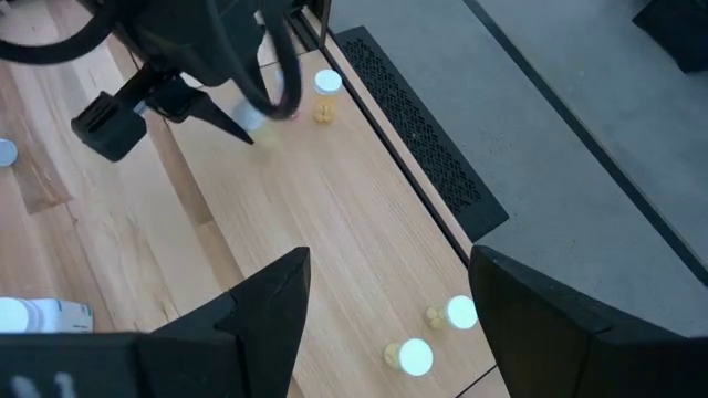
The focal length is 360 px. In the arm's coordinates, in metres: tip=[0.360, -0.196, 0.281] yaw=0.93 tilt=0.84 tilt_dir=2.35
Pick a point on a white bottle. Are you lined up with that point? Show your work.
White bottle: pixel (42, 315)
Going straight down, the gripper lands at: (326, 340)
Gap right in the image: about -0.220 m
Gap up in the image: about 0.011 m
Image right, in the arm's axes = (cos(yaw), sin(yaw)) = (cos(0.93), sin(0.93)) = (0.598, 0.802)
Image up, in the arm's axes = (-sin(yaw), cos(yaw)) = (-0.802, 0.598)
Move = gap right * image right + gap up * image up = -0.220 * (0.598, 0.802) + 0.011 * (-0.802, 0.598) = (-0.140, -0.170) m
New position = tip + move = (0.360, -0.196) + (-0.140, -0.170) = (0.220, -0.366) m
Length of the move = sqrt((-0.140)^2 + (-0.170)^2) = 0.220 m
Lined up (within 0.02 m)? 0.220 >= 0.02, so no
